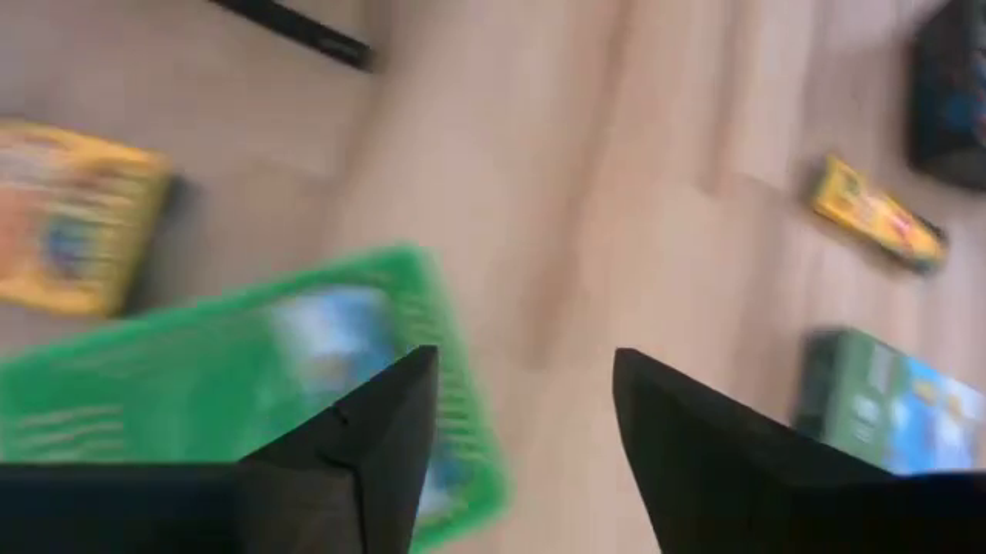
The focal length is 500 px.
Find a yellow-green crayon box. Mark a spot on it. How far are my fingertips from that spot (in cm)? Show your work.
Where the fingertips would meet: pixel (536, 364), depth ≈ 10.9 cm
Yellow-green crayon box: pixel (83, 183), depth ≈ 20.5 cm
Ahead = object depth − fingertip depth = 20.5 − 10.9 = 9.6 cm
Right of the fingertips ≈ -17.8 cm
Down from the fingertips ≈ -5.8 cm
Total distance = √(ahead² + right² + down²) = √(9.6² + (-17.8)² + (-5.8)²) = 21.0 cm
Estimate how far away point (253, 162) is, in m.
0.249
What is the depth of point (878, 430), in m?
0.278
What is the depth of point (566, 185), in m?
0.291
